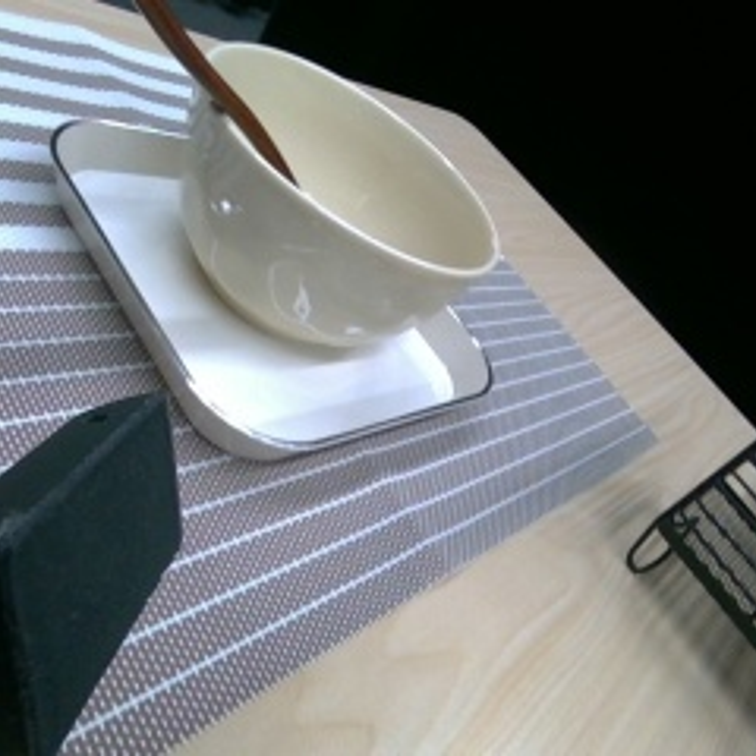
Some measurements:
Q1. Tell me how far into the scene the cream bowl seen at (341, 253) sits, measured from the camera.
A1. 20.2 centimeters from the camera.

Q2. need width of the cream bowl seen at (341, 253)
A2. That'd be about 10.4 centimeters.

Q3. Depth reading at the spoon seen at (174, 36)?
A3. I'd say 17.3 centimeters.

